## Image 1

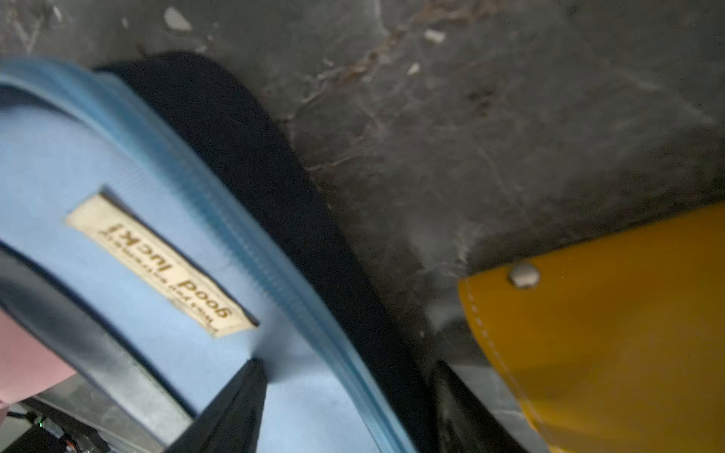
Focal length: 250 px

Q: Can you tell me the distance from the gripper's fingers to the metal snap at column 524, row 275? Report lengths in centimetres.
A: About 6.7 cm.
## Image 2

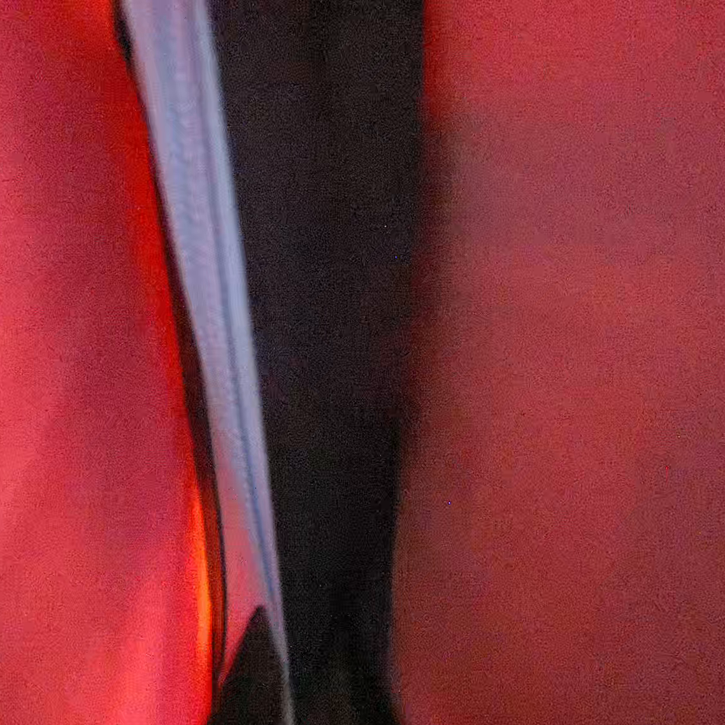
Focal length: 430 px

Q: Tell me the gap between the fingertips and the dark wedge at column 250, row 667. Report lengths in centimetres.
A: About 2.2 cm.
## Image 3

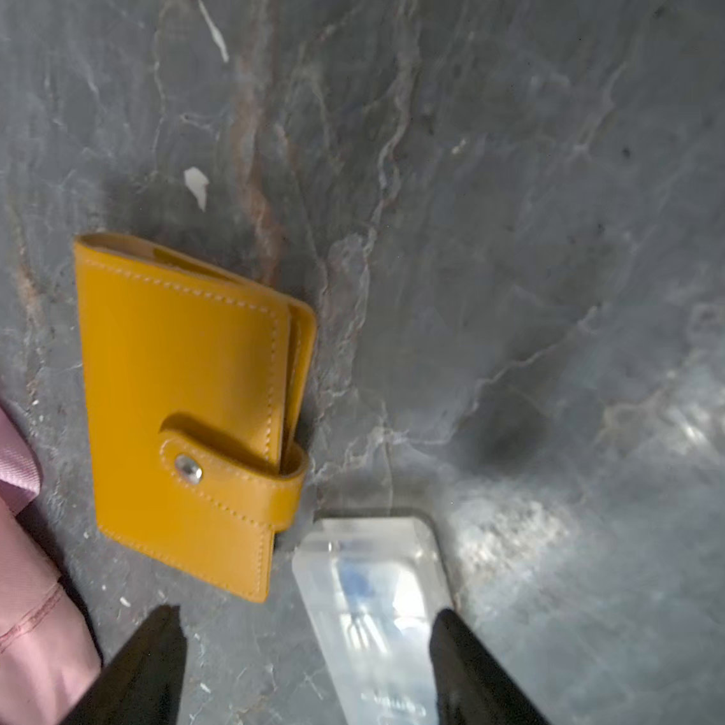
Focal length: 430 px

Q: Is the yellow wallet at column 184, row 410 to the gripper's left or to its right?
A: Left.
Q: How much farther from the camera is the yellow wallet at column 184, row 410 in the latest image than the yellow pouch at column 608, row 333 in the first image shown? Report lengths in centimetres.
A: 6.8 cm.
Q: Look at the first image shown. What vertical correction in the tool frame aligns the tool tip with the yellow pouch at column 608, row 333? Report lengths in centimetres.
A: Up 4.3 cm.
